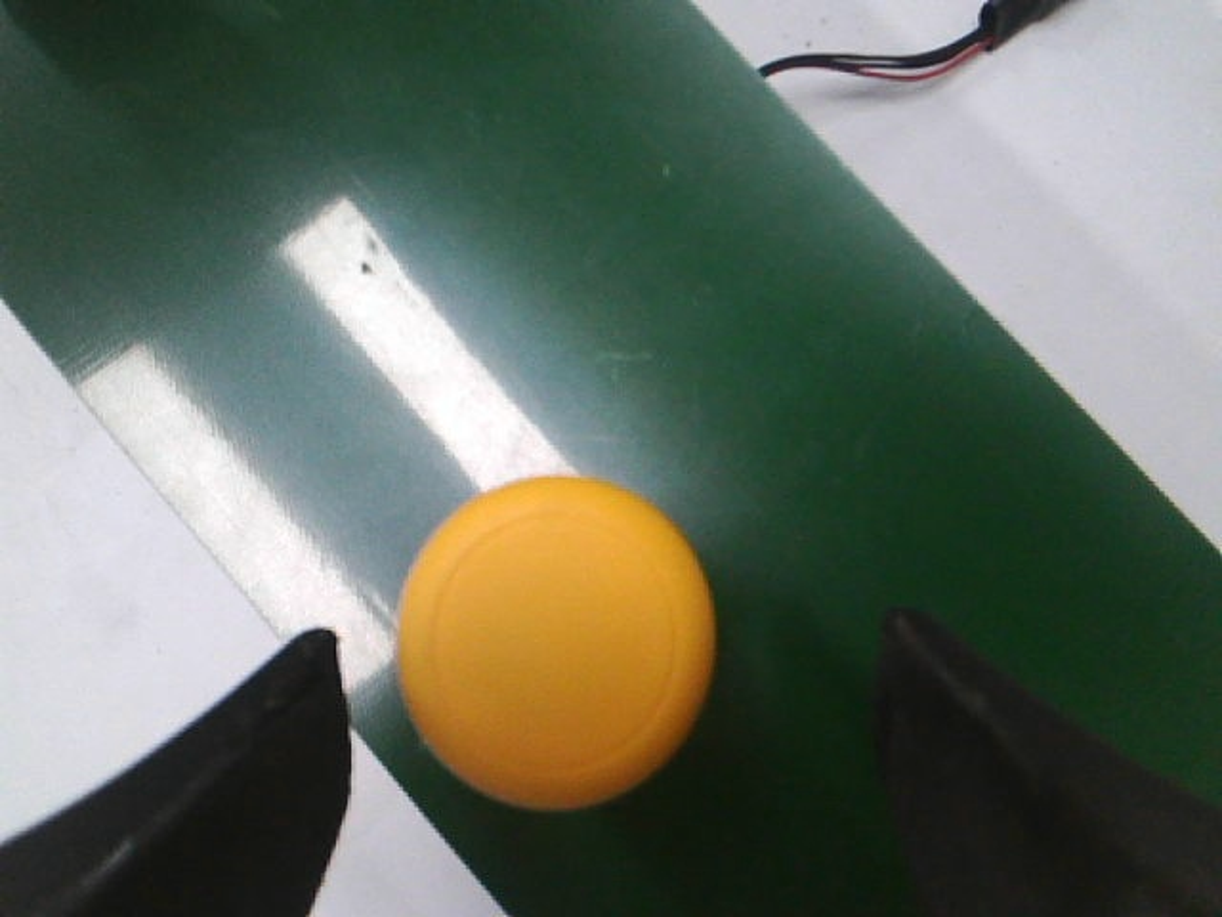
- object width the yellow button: 4.0 cm
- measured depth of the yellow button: 11.7 cm
